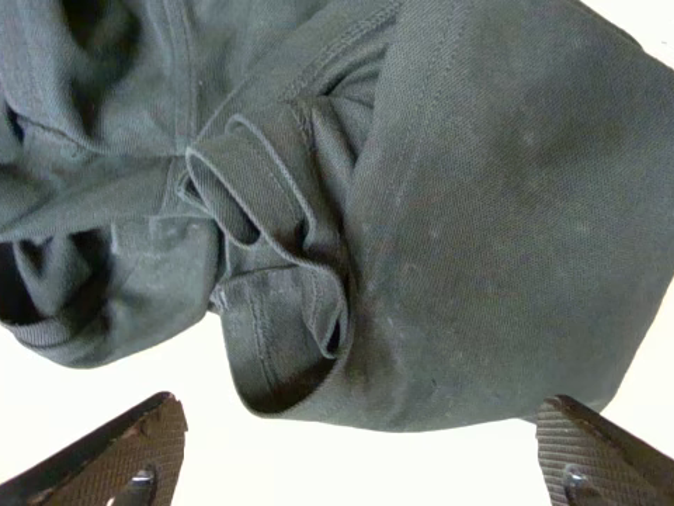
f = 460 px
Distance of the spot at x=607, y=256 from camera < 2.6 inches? no
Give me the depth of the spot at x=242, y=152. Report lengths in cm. 14.5 centimetres
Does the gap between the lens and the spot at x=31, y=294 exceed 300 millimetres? no
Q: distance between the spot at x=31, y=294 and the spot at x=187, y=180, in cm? 9.7 centimetres
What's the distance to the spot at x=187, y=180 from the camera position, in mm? 178 millimetres
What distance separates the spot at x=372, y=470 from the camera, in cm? 27.4 centimetres
